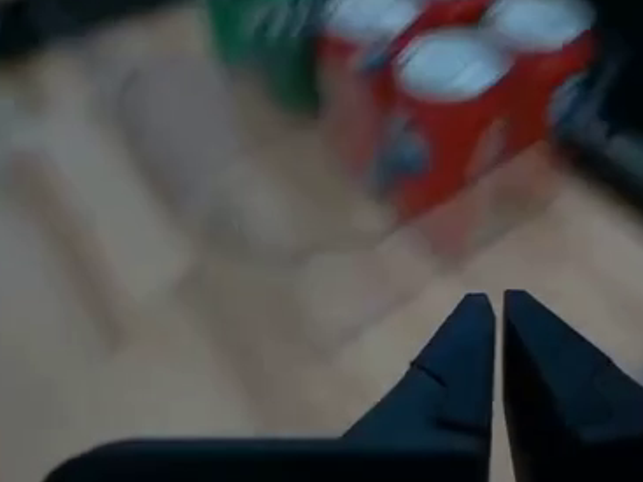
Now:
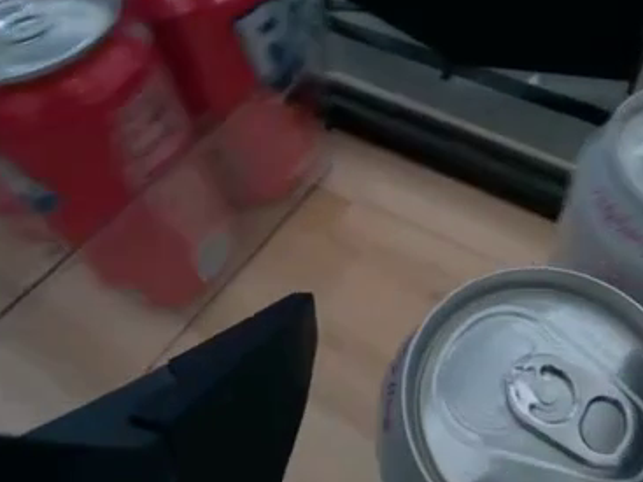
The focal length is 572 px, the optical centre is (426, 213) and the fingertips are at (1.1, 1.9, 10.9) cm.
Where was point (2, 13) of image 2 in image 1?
[437, 55]
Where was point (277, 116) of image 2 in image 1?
[547, 151]
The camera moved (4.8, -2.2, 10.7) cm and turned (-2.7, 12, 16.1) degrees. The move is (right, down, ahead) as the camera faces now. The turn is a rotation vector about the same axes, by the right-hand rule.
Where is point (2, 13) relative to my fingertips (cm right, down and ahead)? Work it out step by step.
In image 1: (437, 55)
Lens distortion: small
Corrected for the turn = (437, 55) rotated by (2.7, -12, -16.1) degrees = (266, 42)
Parallax in x = 266 - 2 = 264 px
Pixels from centre = 266 - 426 = -160 px
Depth = (focal length × move right - pixels from centre × move ahead) / parallax = (572 × 4.8 - (-160) × 10.7) / 264 = (2745.6 - (-1712)) / 264 = 4457.6 / 264 = 16.9 cm
Right of the camera ≈ -12.7 cm
Down from the camera ≈ -6.0 cm
Offset = (right, down, depth) - fingertips = (-12.7, -6.0, 16.9) - (1.1, 1.9, 10.9) = (-13.8, -7.9, 6.0) cm
Between the fingers? no
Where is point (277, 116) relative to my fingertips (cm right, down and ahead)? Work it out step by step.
In image 1: (547, 151)
Lens distortion: small
Corrected for the turn = (547, 151) rotated by (2.7, -12, -16.1) degrees = (402, 111)
Parallax in x = 402 - 277 = 125 px
Pixels from centre = 402 - 426 = -24 px
Depth = (focal length × move right - pixels from centre × move ahead) / parallax = (572 × 4.8 - (-24) × 10.7) / 125 = (2745.6 - (-256.8)) / 125 = 3002.4 / 125 = 24.0 cm
Right of the camera = (x - centre x) × depth / focal length = (277 - 426) × 24.0 / 572 = -6.3 cm
Down from the camera = (y - centre y) × depth / focal length = (116 - 213) × 24.0 / 572 = -4.1 cm
Offset = (right, down, depth) - fingertips = (-6.3, -4.1, 24.0) - (1.1, 1.9, 10.9) = (-7.4, -6.0, 13.1) cm
Between the fingers? no
